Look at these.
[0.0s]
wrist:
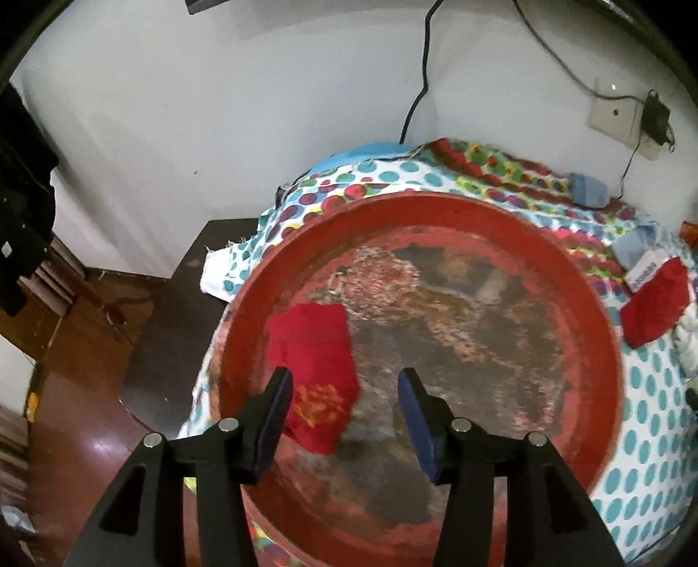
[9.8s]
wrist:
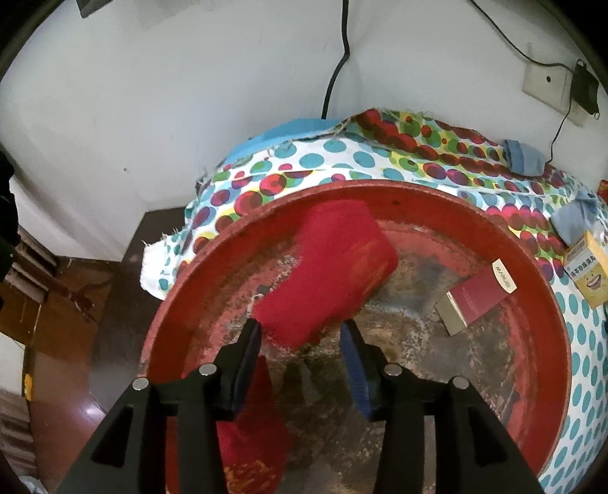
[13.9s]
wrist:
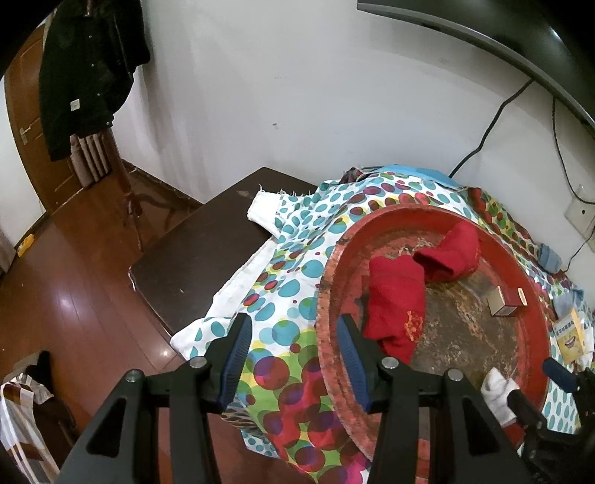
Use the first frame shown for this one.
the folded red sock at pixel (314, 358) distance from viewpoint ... 6 in.
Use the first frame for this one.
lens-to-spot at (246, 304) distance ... 8 in.
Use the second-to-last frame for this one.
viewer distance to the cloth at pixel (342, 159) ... 8 in.
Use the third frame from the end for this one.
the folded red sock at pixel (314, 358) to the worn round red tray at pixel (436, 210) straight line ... 8 in.
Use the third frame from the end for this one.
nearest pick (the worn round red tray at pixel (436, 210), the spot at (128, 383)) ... The worn round red tray at pixel (436, 210).
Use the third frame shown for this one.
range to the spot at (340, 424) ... 6 in.
